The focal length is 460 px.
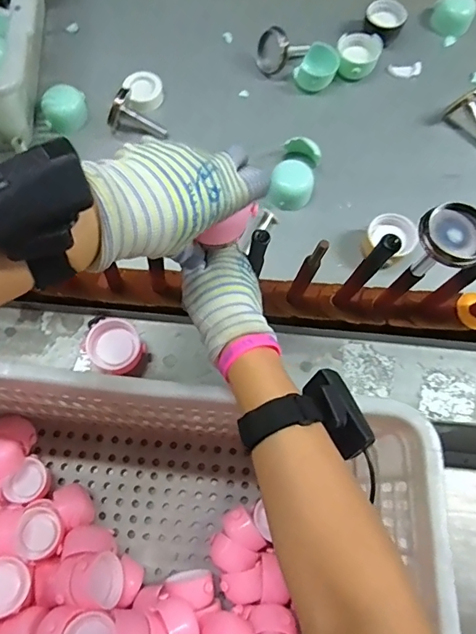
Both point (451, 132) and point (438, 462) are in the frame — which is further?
point (451, 132)

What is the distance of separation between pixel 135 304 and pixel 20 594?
1.148 feet

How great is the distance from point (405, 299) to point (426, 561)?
278 millimetres

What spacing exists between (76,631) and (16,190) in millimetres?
462

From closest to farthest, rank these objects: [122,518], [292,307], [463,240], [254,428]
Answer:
[254,428] → [463,240] → [292,307] → [122,518]

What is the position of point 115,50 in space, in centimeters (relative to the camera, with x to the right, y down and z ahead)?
(-18.5, -40.0, 69.1)

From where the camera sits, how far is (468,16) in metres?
0.71

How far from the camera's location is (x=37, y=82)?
65.1 cm

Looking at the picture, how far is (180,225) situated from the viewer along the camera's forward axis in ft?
1.01

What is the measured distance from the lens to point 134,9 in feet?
2.38

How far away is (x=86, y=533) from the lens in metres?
0.55

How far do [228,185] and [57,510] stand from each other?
47.2cm

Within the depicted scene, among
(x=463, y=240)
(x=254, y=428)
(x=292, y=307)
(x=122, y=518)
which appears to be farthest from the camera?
(x=122, y=518)

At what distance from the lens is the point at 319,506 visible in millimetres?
307

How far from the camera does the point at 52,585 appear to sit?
514mm

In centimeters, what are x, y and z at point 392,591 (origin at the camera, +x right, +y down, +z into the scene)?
(8.9, 15.8, 26.6)

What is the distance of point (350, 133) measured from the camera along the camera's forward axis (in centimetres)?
66.4

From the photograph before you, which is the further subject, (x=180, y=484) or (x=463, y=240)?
(x=180, y=484)

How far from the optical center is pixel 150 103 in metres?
0.65

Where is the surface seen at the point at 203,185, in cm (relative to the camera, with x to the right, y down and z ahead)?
(-2.4, -8.8, 31.2)

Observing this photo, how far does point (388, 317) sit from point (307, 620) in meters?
0.34

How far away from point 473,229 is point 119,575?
518mm

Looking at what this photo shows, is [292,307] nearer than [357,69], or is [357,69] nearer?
[292,307]
